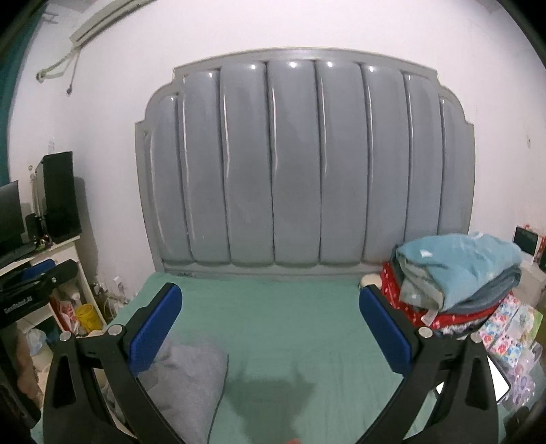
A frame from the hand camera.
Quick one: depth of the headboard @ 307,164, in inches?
About 25.3 in.
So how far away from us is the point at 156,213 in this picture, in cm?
About 74.8 cm.
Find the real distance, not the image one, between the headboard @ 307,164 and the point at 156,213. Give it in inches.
About 23.7 in.
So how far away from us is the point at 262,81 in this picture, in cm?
About 56.8 cm.
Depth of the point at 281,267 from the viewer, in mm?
About 756 mm.
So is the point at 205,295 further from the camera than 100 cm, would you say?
Nope.
